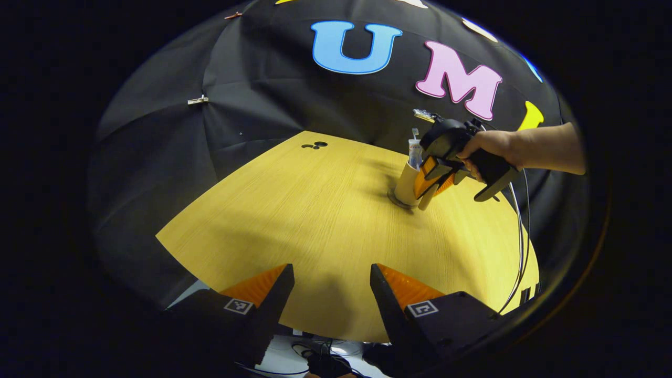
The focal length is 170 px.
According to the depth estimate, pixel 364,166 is 0.526 m from the camera.
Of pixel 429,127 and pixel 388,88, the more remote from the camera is pixel 429,127.
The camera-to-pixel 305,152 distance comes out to 0.539 m.
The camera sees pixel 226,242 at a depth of 0.222 m.
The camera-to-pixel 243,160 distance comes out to 0.642 m.
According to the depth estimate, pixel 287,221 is 0.291 m from the camera.
